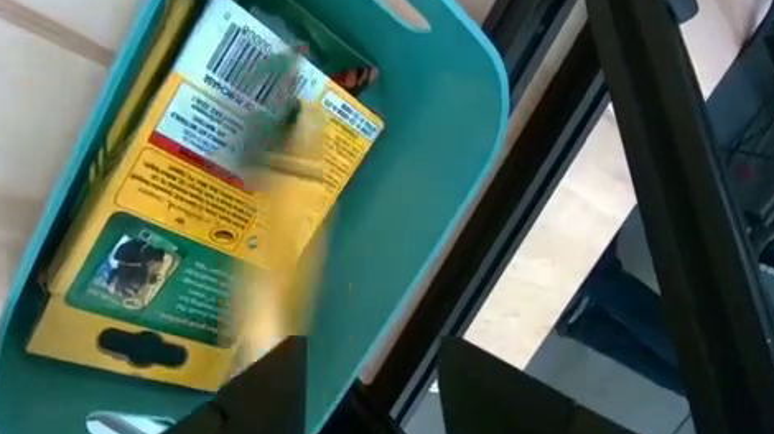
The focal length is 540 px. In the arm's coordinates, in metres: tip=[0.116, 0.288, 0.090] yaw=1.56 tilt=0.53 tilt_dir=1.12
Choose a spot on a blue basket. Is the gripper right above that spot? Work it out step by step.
Blue basket: pixel (438, 96)
Where the gripper would land: (238, 198)
Offset right in the image: about 0.061 m
Offset up in the image: about 0.029 m
Image right, in the arm's axes = (cos(yaw), sin(yaw)) = (cos(1.56), sin(1.56)) = (0.011, 1.000)
Image up, in the arm's axes = (-sin(yaw), cos(yaw)) = (-1.000, 0.011)
Move = offset right * image right + offset up * image up = 0.061 * (0.011, 1.000) + 0.029 * (-1.000, 0.011) = (-0.028, 0.061) m
New position = tip + move = (0.116, 0.288) + (-0.028, 0.061) = (0.088, 0.349) m
Length of the move = sqrt((-0.028)^2 + 0.061^2) = 0.067 m
Lined up (within 0.02 m)? 0.067 >= 0.02, so no
